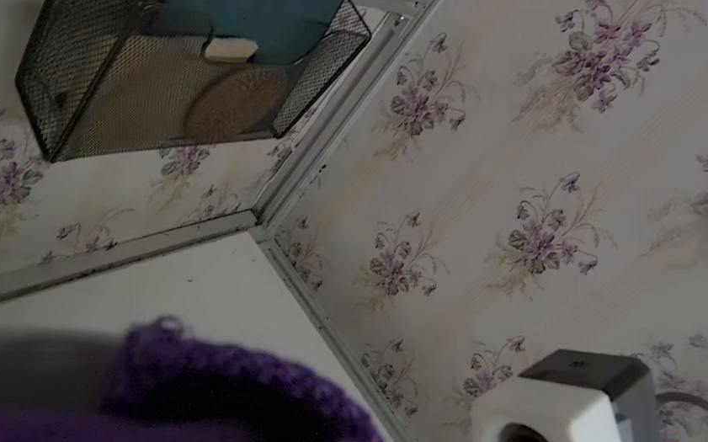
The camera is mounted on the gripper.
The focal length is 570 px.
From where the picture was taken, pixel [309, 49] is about fifty-one centimetres away.
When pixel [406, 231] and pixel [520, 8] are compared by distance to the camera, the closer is pixel [520, 8].
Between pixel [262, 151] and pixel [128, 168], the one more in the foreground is pixel [128, 168].
